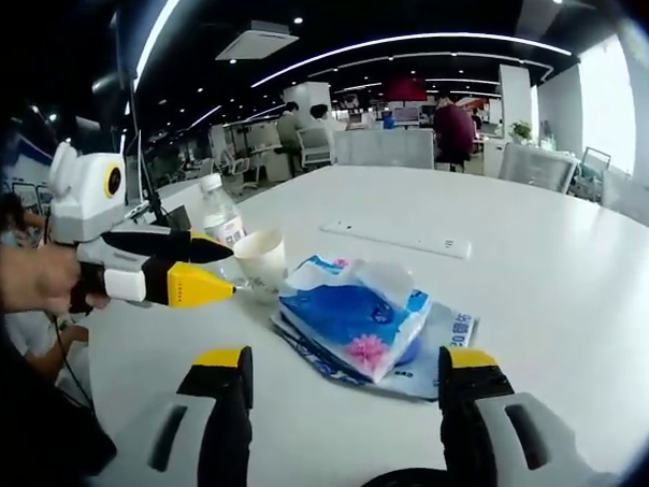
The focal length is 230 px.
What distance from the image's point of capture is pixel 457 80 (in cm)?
356.0

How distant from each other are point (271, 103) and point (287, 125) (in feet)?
8.548

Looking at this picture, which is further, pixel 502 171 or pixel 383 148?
pixel 383 148

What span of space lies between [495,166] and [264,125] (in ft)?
15.900

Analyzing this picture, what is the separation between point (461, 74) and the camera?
3418 mm

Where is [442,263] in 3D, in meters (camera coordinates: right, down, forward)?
(0.179, 0.031, 0.312)

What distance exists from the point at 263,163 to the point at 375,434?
4.686m

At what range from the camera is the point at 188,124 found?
4390mm

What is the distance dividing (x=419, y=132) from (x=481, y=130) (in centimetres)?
423.5

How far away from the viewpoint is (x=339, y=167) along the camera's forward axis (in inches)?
42.10

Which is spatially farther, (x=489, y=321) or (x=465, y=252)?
(x=465, y=252)

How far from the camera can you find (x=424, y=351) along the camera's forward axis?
0.190 meters

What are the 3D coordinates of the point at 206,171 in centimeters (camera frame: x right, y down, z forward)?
(-153.9, -93.5, 257.1)

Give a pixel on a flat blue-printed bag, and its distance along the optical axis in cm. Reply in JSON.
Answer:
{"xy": [434, 346], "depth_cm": 18.8}

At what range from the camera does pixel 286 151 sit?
132.74 inches

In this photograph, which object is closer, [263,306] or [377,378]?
[377,378]

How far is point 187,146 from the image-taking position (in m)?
4.513

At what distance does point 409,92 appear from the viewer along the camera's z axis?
7.977ft
